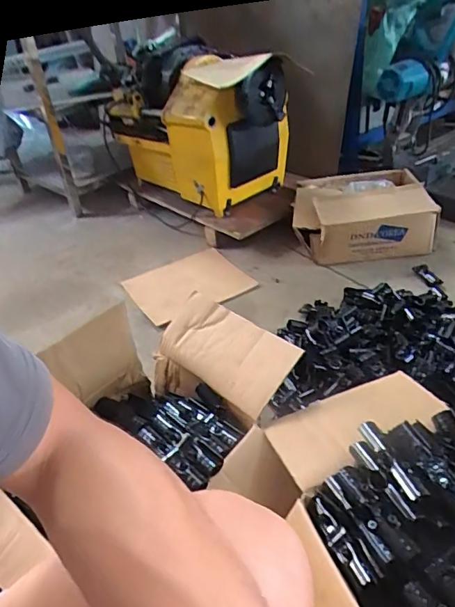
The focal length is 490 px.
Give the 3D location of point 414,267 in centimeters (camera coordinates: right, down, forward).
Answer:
(47.7, -9.2, 124.7)

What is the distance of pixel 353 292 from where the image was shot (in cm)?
117.2

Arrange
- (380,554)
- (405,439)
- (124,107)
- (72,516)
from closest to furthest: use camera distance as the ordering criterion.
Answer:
(72,516) → (380,554) → (405,439) → (124,107)

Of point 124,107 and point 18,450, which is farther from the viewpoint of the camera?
point 124,107

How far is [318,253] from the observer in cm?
132.5

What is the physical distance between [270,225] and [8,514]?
3.578 feet

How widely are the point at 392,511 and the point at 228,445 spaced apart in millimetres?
249

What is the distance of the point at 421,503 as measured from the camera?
0.568 metres

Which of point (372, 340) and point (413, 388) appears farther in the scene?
point (372, 340)

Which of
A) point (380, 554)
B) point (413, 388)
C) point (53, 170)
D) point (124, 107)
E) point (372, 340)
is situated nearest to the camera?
point (380, 554)

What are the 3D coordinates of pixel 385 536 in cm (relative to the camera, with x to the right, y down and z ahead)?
(18.2, 26.9, 56.5)

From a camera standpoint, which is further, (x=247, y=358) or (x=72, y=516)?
(x=247, y=358)

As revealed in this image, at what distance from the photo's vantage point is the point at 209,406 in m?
0.803

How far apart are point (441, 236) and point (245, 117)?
64.8 centimetres

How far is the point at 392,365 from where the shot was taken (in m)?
0.860

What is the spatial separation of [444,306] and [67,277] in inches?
41.91

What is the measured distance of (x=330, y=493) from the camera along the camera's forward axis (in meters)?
0.637

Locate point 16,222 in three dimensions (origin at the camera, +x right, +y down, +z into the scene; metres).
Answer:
(-0.785, -0.301, 1.814)

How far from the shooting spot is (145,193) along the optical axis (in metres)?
1.756

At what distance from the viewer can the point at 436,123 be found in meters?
1.871

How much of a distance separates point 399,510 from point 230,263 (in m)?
0.952

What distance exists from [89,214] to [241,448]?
4.432 ft

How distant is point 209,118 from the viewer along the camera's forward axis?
1.340 metres
